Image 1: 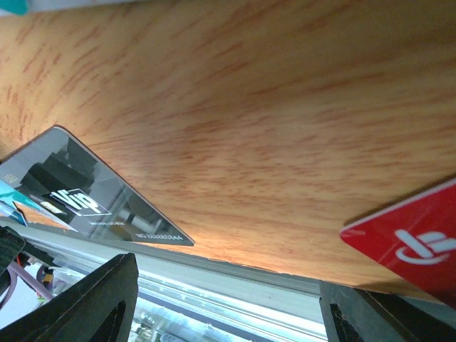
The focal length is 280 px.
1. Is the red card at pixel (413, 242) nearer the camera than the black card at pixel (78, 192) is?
yes
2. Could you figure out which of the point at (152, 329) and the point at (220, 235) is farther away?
the point at (152, 329)
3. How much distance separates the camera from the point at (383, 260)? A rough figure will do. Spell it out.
five centimetres
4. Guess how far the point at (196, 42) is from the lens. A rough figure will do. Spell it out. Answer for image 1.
three centimetres
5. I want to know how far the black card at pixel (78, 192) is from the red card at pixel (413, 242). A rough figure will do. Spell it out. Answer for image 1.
ten centimetres
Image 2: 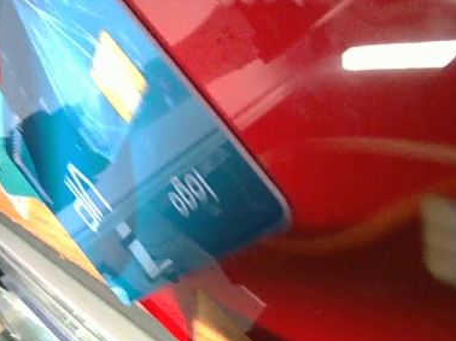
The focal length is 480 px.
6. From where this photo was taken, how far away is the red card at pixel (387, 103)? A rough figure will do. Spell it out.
four centimetres
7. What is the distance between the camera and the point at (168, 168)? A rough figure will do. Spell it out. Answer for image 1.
six centimetres
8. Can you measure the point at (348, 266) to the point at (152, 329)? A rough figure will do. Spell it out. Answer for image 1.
seventy-two centimetres
